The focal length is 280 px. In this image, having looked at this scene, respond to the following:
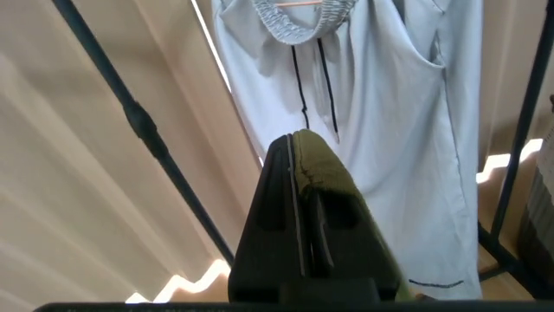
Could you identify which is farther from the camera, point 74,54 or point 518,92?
point 518,92

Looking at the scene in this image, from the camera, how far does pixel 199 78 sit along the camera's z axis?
655 millimetres

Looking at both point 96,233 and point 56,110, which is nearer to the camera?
point 56,110

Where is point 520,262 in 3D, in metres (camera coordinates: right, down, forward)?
(0.719, 0.310, 0.811)

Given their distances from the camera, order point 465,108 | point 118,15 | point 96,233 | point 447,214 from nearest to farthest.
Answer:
1. point 465,108
2. point 447,214
3. point 118,15
4. point 96,233

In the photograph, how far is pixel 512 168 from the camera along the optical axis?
644 mm

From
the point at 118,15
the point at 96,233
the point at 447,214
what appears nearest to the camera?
the point at 447,214

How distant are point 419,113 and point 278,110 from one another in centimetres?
29.2

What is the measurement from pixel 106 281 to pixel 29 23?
80.3 centimetres

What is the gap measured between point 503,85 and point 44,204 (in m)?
1.330

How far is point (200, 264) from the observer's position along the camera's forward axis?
1.003 m

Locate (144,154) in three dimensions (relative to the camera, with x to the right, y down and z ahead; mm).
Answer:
(-331, -4, 708)

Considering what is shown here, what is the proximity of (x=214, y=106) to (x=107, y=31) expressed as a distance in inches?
10.43

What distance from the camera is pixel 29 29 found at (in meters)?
0.506

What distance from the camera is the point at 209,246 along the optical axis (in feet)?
3.152

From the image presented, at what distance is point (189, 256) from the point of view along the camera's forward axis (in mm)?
966

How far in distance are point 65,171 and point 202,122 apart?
35.3 cm

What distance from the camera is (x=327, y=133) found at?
48.5 centimetres

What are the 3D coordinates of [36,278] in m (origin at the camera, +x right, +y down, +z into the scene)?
(-0.735, 0.378, 0.854)

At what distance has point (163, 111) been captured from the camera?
663 mm

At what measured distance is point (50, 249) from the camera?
80.5cm

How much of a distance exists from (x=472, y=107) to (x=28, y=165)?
876 millimetres

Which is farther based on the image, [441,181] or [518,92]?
[518,92]
